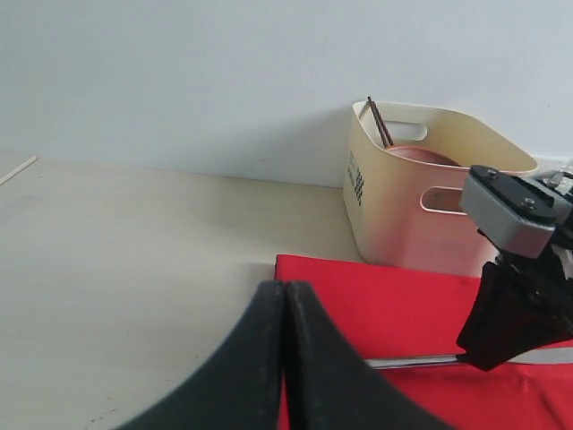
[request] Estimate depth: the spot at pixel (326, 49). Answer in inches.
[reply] 22.7 inches
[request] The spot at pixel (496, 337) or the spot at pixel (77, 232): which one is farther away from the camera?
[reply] the spot at pixel (77, 232)
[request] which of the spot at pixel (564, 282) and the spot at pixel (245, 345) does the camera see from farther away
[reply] the spot at pixel (564, 282)
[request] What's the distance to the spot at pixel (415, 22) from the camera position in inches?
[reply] 21.9 inches
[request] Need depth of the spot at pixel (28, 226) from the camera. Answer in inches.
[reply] 20.0 inches
